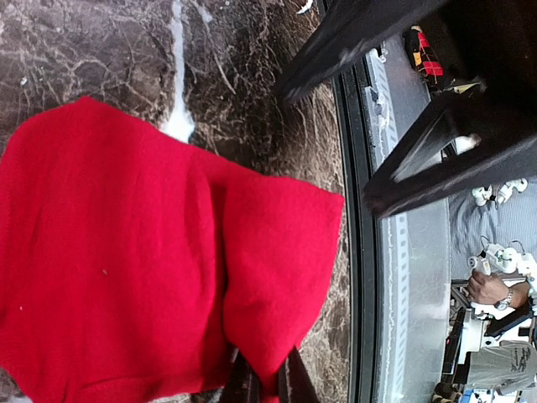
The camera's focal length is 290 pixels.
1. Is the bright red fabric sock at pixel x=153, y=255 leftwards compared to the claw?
yes
